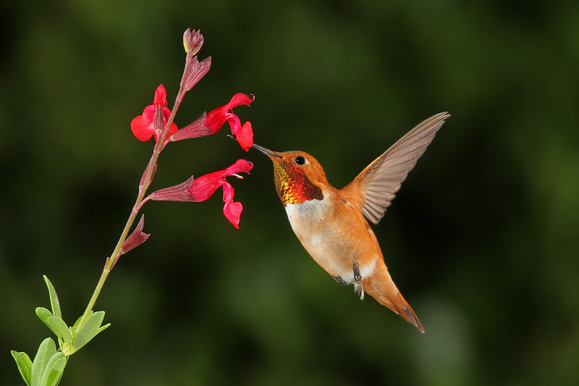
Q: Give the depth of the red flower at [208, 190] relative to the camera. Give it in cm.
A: 24.6 centimetres
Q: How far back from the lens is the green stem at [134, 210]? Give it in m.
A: 0.211 metres
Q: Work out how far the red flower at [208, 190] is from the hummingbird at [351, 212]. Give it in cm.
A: 5.5 centimetres
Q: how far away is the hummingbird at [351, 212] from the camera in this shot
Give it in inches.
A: 11.1 inches
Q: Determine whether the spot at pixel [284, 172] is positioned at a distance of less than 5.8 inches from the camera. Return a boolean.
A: False
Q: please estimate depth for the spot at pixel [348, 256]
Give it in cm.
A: 27.4 centimetres
